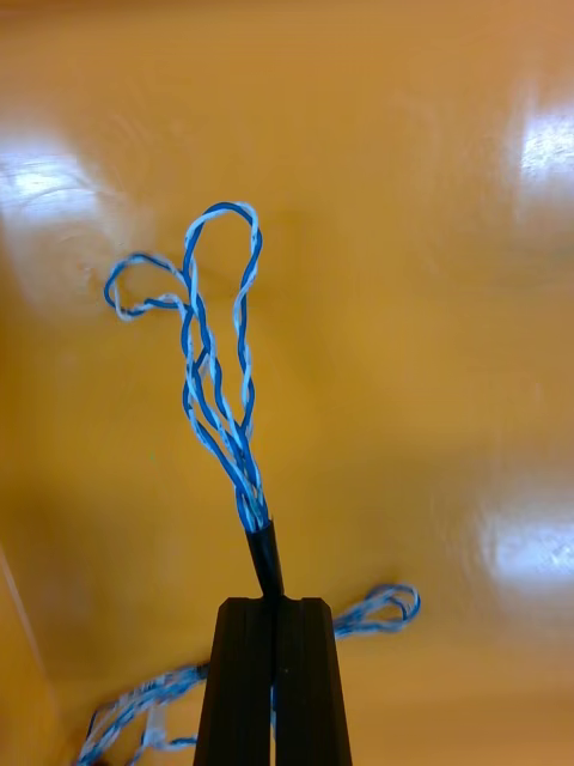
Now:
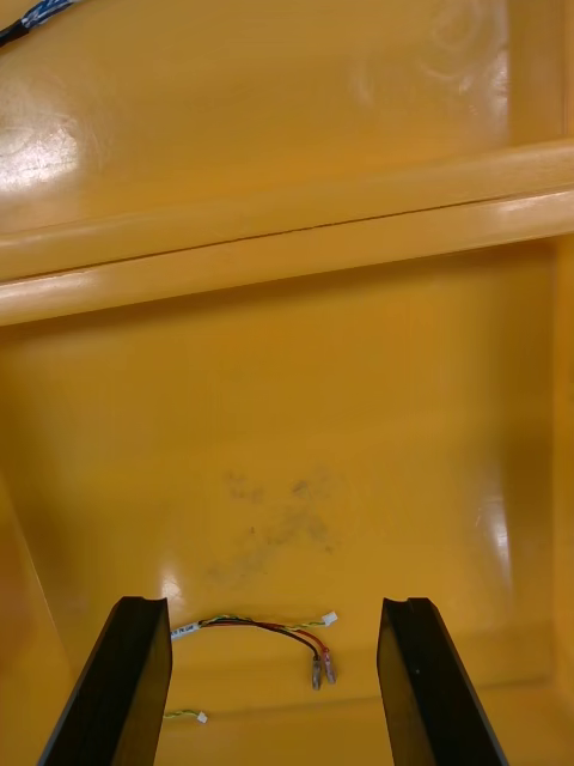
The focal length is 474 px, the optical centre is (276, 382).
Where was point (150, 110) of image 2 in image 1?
[381, 719]
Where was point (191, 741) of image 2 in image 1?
out of view
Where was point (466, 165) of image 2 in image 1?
out of view
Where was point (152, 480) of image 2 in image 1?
out of view
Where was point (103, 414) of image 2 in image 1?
out of view
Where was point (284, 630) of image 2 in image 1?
out of view
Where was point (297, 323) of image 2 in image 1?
out of view
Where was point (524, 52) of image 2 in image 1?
out of view
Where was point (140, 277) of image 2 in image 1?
out of view
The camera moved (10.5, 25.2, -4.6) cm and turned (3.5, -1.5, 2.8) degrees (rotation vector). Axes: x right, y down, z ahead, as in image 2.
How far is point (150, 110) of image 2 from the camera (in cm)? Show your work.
Same point in image 1: (381, 719)
Lens distortion: small
Without the rotation = (381, 719) rotated by (-3.5, 1.5, -2.8) degrees = (417, 761)
Parallax in y = 761 - 110 = 651 px
Pixels from centre = 761 - 382 = 379 px
Depth = (focal length * move down - pixels from centre * move ahead) / parallax = (474 * 25.2 - 379 * (-4.6)) / 651 = (11944.8 - (-1743.4)) / 651 = 13688.2 / 651 = 21.0 cm
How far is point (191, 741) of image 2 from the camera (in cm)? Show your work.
Same point in image 1: out of view, so can't triangulate
Depth ≈ 29.7 cm
